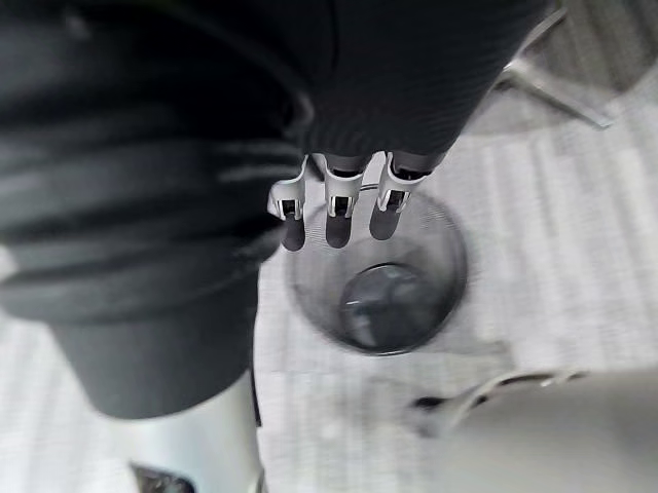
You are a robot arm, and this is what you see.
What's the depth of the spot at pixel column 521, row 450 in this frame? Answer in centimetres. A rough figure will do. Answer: Close to 18 centimeters.
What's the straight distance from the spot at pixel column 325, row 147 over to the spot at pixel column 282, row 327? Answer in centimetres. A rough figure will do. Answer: It comes to 59 centimeters.
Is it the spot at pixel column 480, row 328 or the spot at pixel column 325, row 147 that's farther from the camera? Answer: the spot at pixel column 480, row 328
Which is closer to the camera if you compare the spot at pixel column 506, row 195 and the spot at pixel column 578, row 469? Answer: The spot at pixel column 578, row 469, it seems.
